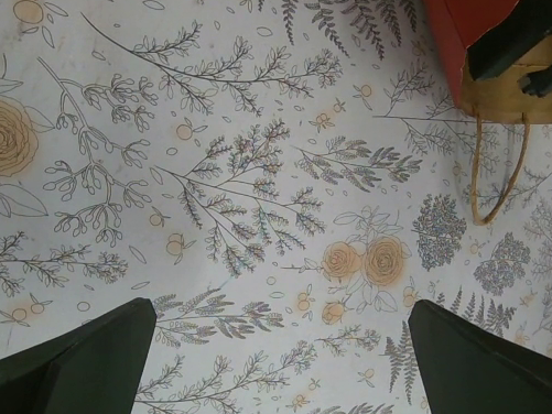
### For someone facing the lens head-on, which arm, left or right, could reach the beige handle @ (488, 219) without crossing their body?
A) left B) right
A) left

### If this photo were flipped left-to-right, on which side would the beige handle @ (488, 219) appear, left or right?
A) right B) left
B) left

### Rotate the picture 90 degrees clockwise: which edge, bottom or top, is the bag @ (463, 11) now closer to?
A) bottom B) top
A) bottom

